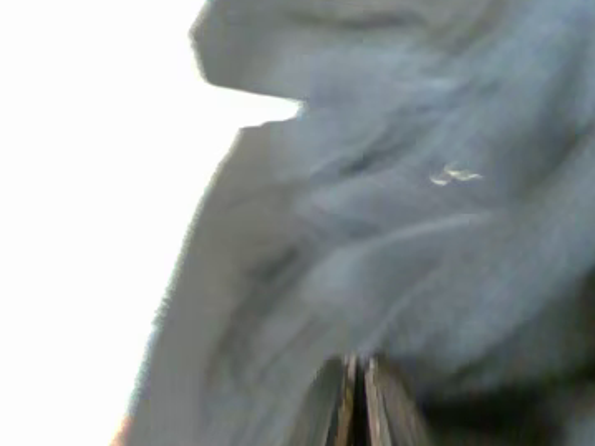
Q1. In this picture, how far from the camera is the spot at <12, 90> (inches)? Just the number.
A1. 10.6

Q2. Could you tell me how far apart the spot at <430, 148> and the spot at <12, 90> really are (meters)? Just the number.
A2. 0.200

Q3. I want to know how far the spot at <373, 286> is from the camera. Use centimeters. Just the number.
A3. 19.6

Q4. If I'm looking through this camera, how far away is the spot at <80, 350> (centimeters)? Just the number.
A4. 24.2

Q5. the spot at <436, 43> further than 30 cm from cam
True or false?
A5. false

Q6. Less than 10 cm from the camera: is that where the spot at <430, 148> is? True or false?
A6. false

